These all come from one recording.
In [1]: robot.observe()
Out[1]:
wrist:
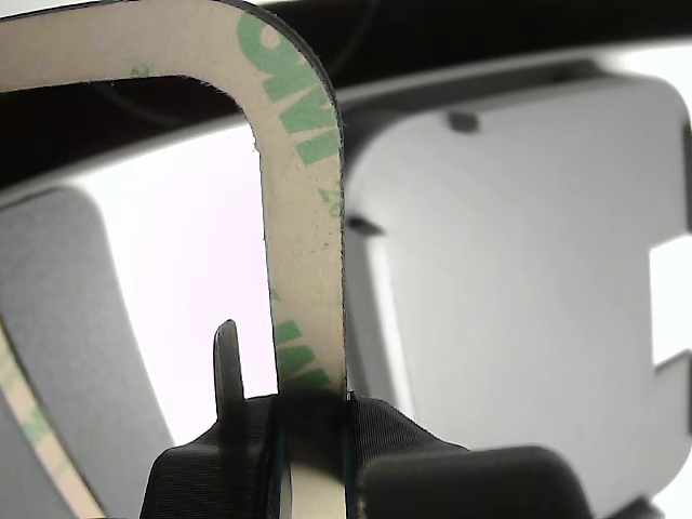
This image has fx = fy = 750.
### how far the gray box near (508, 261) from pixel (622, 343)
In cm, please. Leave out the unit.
8.6

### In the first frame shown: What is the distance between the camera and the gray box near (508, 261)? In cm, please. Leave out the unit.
29.1

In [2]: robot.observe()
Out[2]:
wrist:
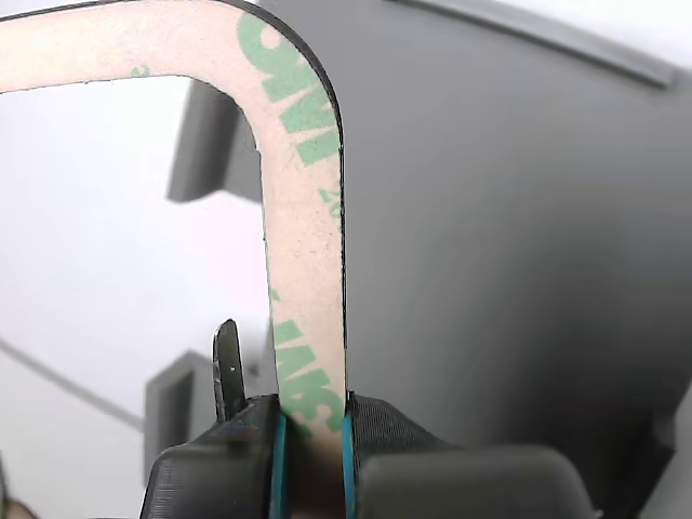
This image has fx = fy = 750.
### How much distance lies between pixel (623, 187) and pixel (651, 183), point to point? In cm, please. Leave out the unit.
0.9

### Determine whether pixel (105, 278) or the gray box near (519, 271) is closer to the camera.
gray box near (519, 271)

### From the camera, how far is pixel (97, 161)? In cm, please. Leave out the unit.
33.0

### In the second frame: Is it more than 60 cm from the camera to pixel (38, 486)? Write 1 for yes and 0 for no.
0

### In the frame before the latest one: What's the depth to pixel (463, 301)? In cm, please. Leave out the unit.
28.7

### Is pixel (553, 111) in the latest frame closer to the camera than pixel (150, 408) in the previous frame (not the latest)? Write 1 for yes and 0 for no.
1

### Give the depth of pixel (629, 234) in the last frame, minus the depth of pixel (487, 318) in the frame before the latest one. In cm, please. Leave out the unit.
-8.5

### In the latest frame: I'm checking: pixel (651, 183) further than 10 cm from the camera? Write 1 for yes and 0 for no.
1

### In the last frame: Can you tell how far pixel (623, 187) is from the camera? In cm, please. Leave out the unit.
20.6

